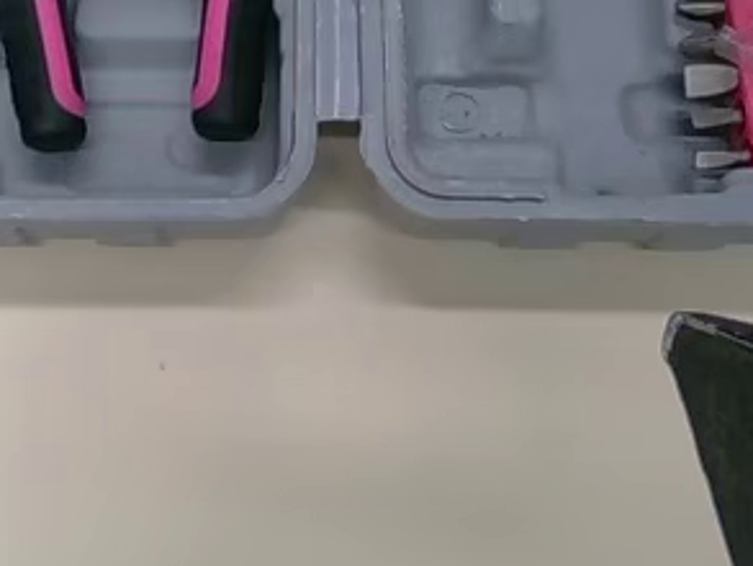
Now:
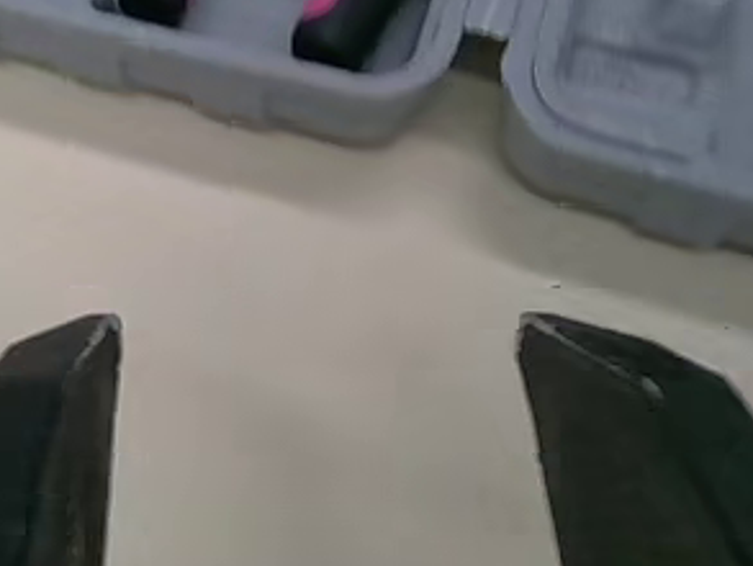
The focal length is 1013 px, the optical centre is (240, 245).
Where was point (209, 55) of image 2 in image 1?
[101, 216]
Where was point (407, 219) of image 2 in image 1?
[315, 297]
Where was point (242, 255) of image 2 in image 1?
[182, 374]
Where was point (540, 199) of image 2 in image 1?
[424, 243]
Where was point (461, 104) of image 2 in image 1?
[332, 169]
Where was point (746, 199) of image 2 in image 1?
[597, 219]
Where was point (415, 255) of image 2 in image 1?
[331, 329]
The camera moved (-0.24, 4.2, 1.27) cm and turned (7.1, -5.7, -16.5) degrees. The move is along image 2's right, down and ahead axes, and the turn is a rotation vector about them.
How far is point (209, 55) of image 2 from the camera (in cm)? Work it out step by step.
Match in image 1: (101, 216)
Lens distortion: small
Corrected for the turn = (101, 216) rotated by (-7.1, 5.7, 16.5) degrees = (197, 316)
Shift in y = 316 - 55 = 261 px
Pixels from centre = 316 - 245 = 71 px
Depth = (focal length * move down - pixels from centre * move ahead) / shift = (1013 * 4.2 - 71 * 1.27) / 261 = (4254.6 - 90.17) / 261 = 4164.43 / 261 = 16.0 cm
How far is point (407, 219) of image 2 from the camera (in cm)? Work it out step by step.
Match in image 1: (315, 297)
Lens distortion: small
Corrected for the turn = (315, 297) rotated by (-7.1, 5.7, 16.5) degrees = (381, 459)
Shift in y = 459 - 219 = 240 px
Pixels from centre = 459 - 245 = 214 px
Depth = (focal length * move down - pixels from centre * move ahead) / shift = (1013 * 4.2 - 214 * 1.27) / 240 = (4254.6 - 271.78) / 240 = 3982.82 / 240 = 16.6 cm
